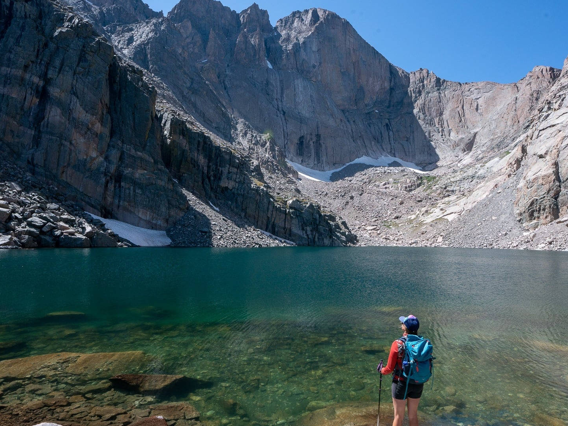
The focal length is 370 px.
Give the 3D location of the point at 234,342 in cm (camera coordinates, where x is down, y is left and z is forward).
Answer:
(482, 180, 1365)

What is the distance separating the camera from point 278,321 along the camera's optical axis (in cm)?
1693

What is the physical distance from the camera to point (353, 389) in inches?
387

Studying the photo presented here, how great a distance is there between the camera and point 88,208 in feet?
200

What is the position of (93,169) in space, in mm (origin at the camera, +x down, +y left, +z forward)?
(-7052, 31479, 64544)

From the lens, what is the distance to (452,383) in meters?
9.98

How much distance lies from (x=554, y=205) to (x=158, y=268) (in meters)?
79.9

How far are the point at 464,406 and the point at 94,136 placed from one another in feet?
231

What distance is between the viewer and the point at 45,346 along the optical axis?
12.9 meters

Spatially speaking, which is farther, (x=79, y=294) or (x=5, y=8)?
(x=5, y=8)

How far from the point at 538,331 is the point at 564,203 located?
76.1m

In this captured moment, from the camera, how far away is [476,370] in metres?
10.8

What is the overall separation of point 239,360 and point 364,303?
11197mm

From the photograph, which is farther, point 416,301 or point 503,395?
point 416,301

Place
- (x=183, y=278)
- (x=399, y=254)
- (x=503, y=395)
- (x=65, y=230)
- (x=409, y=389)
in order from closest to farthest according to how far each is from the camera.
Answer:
(x=409, y=389)
(x=503, y=395)
(x=183, y=278)
(x=65, y=230)
(x=399, y=254)

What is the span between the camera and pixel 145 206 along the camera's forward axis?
67.8 m

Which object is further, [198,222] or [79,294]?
[198,222]

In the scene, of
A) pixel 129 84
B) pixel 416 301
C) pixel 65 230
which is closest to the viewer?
pixel 416 301

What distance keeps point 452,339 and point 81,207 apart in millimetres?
58531

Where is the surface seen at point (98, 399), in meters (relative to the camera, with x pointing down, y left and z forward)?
(4.42, 4.33, 8.94)

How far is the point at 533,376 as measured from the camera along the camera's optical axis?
1020cm

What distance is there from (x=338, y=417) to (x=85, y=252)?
43.6 meters

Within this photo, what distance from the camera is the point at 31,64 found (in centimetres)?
6378
